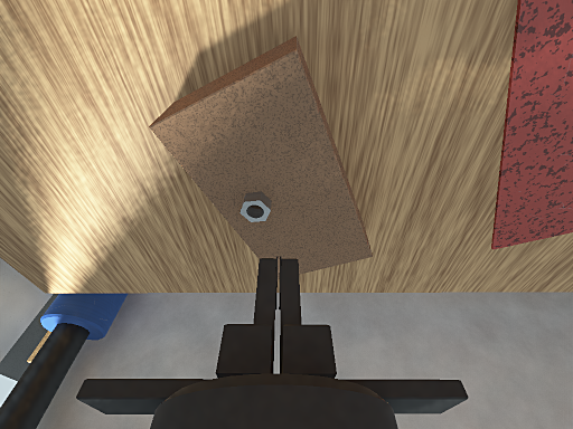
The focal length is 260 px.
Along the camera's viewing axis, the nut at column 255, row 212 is 7 in out.
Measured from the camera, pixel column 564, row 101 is 7 in away.
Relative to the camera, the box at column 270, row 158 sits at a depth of 6 in.
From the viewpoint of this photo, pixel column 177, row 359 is 15 in away.
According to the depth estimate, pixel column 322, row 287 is 13 in from the camera.
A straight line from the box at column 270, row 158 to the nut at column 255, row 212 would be 2 in long.
